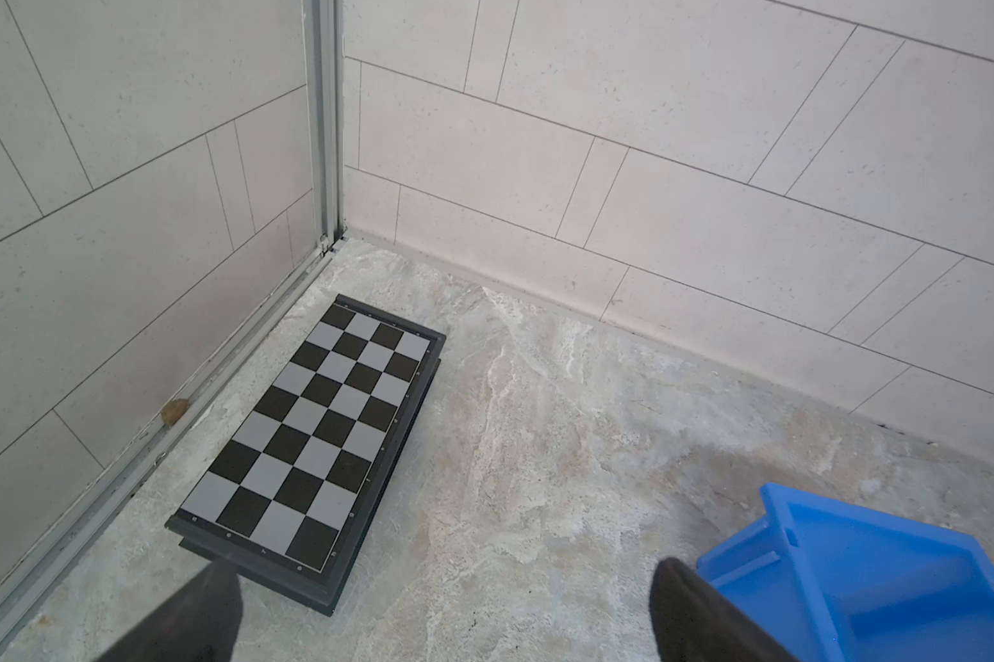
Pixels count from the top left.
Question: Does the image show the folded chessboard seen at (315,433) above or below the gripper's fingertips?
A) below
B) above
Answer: B)

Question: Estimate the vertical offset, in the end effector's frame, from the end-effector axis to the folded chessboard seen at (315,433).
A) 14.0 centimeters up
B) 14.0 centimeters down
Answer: B)

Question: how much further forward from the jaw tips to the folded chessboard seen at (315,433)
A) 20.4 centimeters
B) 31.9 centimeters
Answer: A)

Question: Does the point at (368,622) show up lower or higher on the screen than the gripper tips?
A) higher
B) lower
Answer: B)

